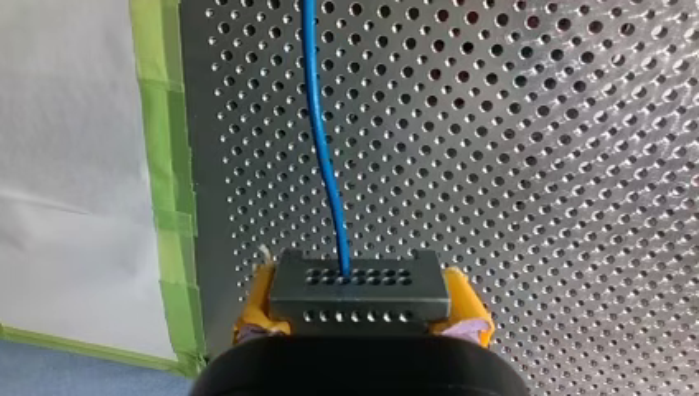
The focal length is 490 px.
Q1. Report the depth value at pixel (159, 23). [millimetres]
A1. 383

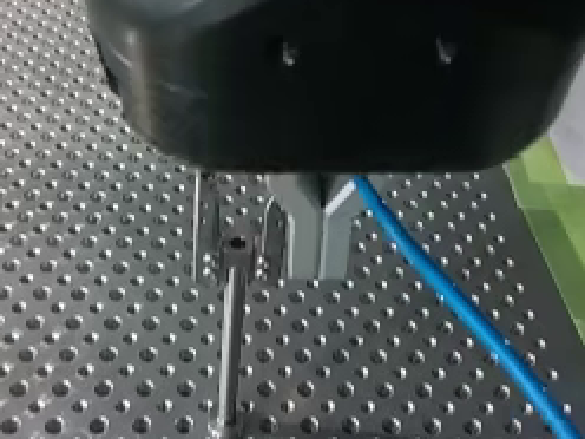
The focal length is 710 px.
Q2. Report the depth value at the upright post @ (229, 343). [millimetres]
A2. 290

